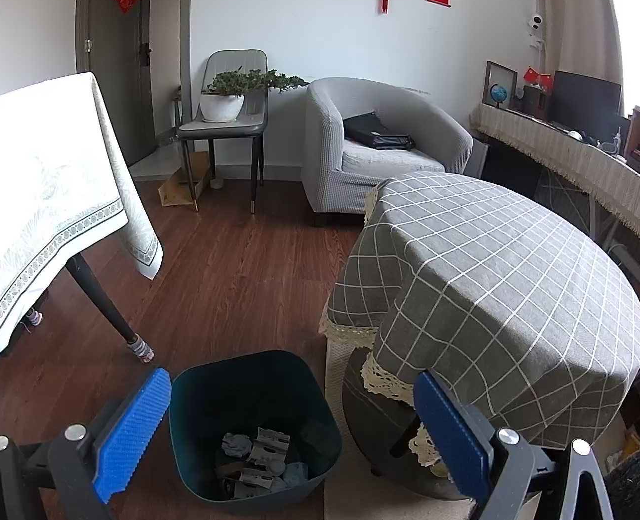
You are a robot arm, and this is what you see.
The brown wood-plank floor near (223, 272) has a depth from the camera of 105.6 centimetres.
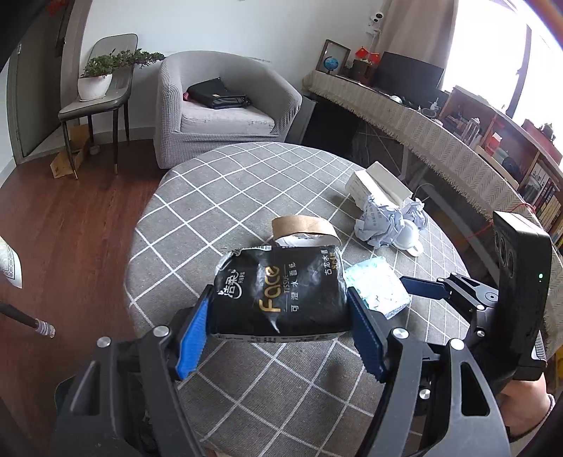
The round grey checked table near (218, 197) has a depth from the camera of 22.1 centimetres.
